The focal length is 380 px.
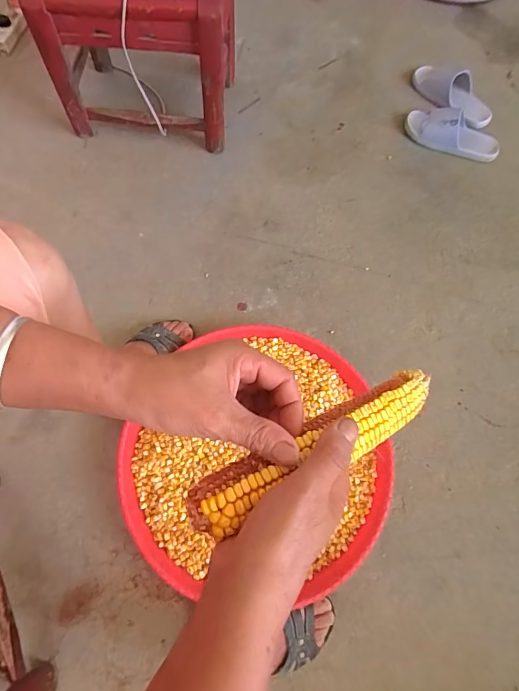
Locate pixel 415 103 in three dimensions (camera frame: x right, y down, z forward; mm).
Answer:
(449, -698, 1083)

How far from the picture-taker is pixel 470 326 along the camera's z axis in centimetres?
82.5

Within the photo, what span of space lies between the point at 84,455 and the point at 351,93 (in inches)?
45.62

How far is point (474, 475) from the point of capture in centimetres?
71.1

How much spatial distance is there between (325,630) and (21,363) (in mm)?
619

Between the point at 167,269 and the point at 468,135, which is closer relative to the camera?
the point at 167,269

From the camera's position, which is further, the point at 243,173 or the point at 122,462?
the point at 243,173

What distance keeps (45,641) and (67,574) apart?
92 mm

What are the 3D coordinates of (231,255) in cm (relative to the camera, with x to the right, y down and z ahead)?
(-6.4, -20.5, 85.8)

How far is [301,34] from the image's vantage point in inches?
47.32

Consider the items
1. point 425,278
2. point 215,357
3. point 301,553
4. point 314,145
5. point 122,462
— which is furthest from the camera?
point 314,145

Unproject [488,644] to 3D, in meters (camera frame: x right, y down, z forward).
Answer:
(0.370, 0.484, 0.619)

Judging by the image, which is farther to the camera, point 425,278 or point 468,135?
point 468,135

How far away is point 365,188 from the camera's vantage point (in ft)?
3.109

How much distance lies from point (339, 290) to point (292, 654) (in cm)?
65.9

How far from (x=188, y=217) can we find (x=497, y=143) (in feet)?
2.818

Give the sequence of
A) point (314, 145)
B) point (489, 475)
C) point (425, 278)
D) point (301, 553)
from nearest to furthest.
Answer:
point (301, 553) < point (489, 475) < point (425, 278) < point (314, 145)

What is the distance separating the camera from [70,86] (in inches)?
31.34

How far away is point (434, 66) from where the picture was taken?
1081 millimetres

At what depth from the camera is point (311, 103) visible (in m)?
1.071

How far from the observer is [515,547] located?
2.204 feet

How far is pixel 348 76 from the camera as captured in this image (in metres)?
1.091

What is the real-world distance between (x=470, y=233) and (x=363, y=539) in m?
0.735
